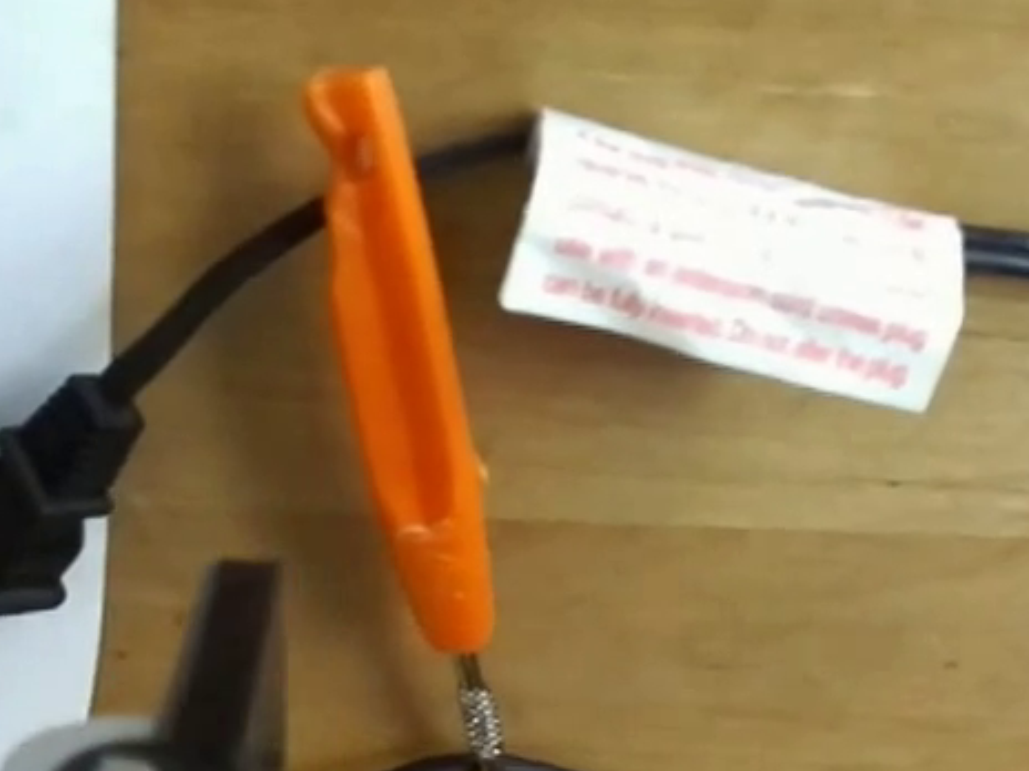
How wide is the white tag where the fingers would close on it? Round it. Answer in a sentence.
=> Measured across, the white tag comes to 3 centimetres.
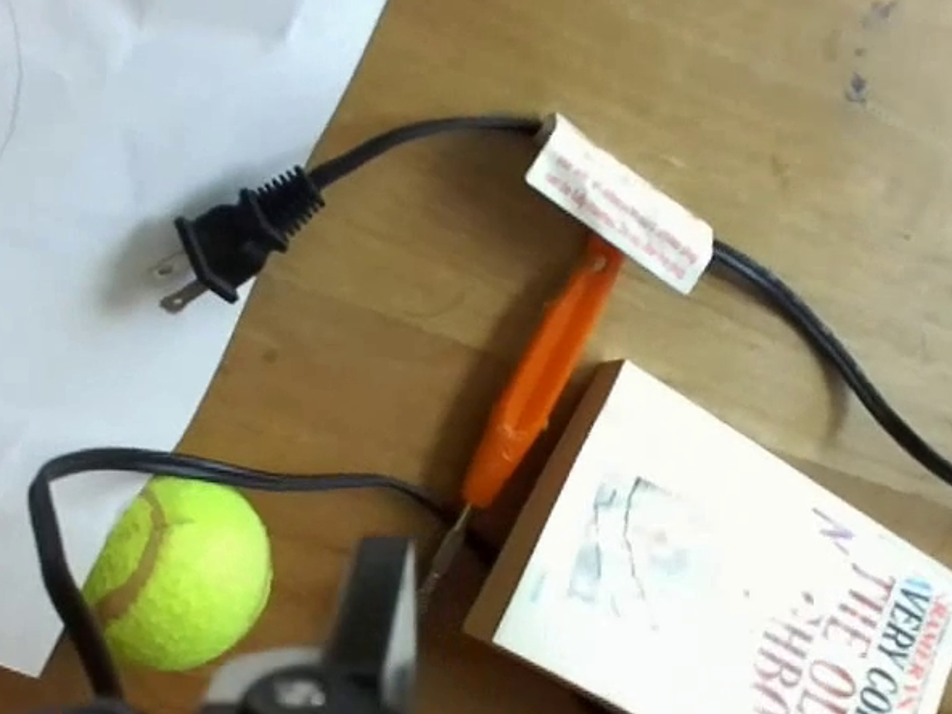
How wide is the tennis ball where the fingers would close on it? Round it. Answer in a sentence.
=> Measured across, the tennis ball comes to 5 centimetres.
